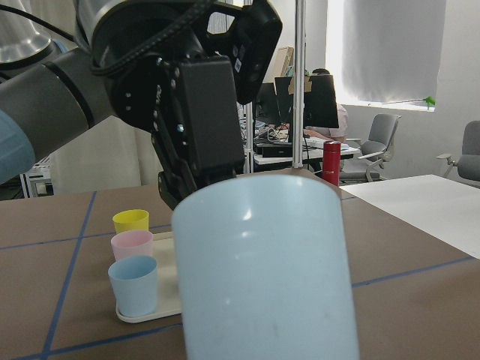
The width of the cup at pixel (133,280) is 0.07 meters.
